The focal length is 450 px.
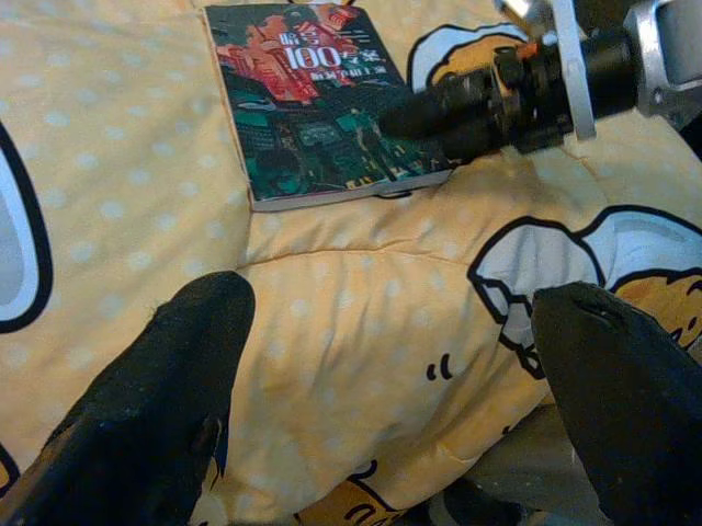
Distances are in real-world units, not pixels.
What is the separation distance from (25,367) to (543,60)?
0.956 feet

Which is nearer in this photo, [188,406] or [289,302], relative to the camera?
[188,406]

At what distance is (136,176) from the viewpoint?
0.24 m

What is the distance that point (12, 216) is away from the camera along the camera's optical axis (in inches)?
8.24

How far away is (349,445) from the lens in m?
0.30

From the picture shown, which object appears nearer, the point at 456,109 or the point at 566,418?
the point at 566,418

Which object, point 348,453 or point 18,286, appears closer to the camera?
point 18,286

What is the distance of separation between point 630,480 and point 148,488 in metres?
0.07

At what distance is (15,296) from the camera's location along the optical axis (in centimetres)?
20.2

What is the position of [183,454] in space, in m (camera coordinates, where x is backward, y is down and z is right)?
(-0.069, 0.029, -0.026)

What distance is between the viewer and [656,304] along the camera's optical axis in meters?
0.33

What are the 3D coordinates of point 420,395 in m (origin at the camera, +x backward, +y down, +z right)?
(-0.293, 0.086, 0.043)

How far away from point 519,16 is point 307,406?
263 mm

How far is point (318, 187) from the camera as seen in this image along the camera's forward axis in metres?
0.29

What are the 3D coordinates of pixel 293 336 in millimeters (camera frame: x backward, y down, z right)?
(-256, 41, -35)

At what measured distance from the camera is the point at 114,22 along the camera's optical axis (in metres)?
0.30

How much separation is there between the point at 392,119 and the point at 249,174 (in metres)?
0.10

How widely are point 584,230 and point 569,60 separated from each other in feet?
0.43

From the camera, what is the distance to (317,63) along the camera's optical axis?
0.34 meters

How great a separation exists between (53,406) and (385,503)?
0.33 meters

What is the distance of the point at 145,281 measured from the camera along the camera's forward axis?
22.4 cm

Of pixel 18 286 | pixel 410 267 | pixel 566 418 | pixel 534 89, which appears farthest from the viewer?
pixel 410 267

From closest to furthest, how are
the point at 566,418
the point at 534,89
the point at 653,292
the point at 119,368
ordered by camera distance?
the point at 119,368 → the point at 566,418 → the point at 534,89 → the point at 653,292
